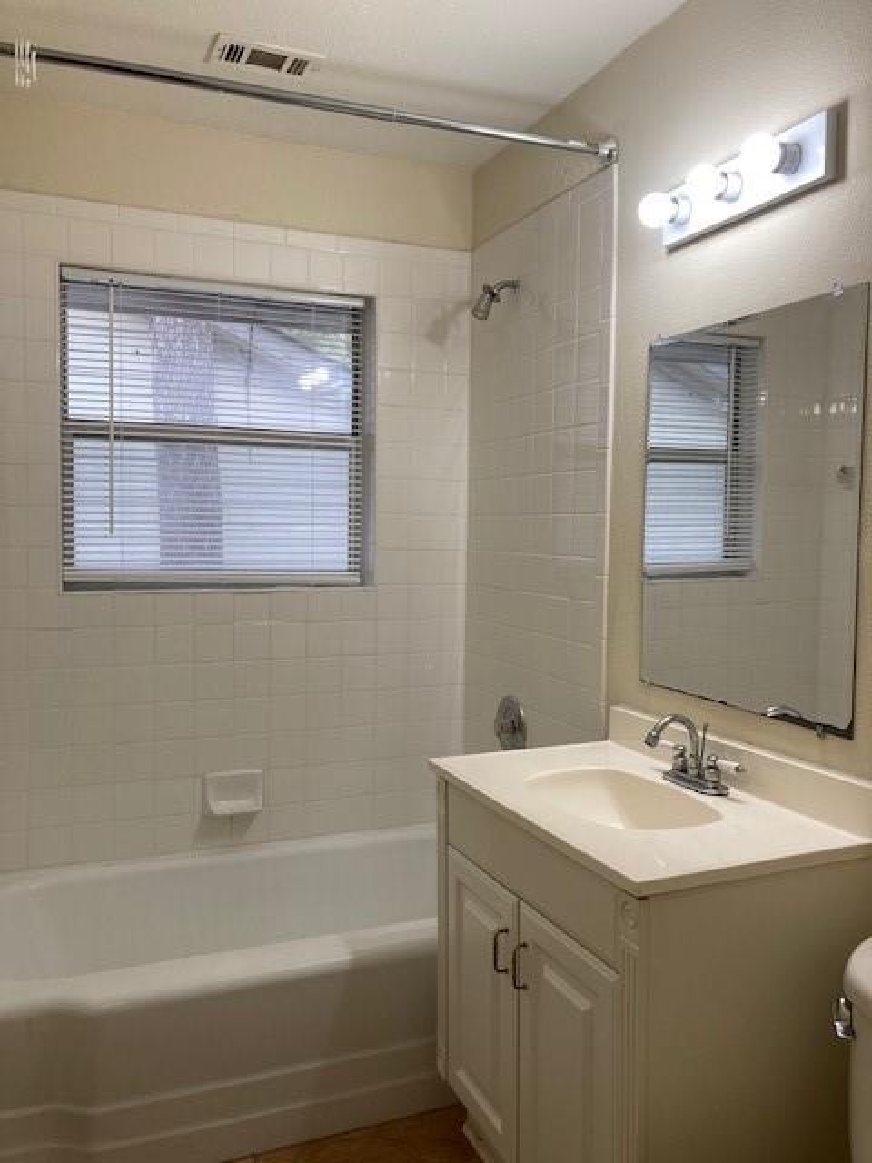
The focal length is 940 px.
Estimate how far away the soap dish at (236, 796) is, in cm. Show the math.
Opposite edges: (203, 793), (263, 793)
Real size ≈ 17.5 cm
Size in the image = 263 − 203 = 60 px
Depth = focal length × real size / size in the image = 940 × 17.5 / 60 = 274.2 cm
